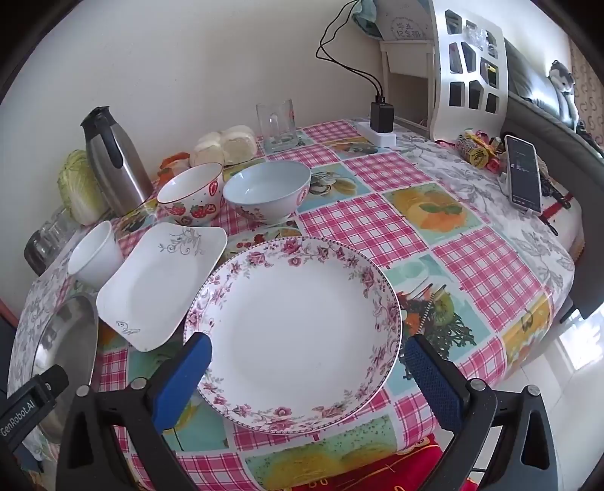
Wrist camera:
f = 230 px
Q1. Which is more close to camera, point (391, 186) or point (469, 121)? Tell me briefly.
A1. point (391, 186)

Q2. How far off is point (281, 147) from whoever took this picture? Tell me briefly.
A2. Maybe 0.465 meters.

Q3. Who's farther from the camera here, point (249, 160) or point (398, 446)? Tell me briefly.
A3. Point (249, 160), by depth.

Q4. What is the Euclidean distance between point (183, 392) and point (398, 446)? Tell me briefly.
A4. Just about 0.152 meters.

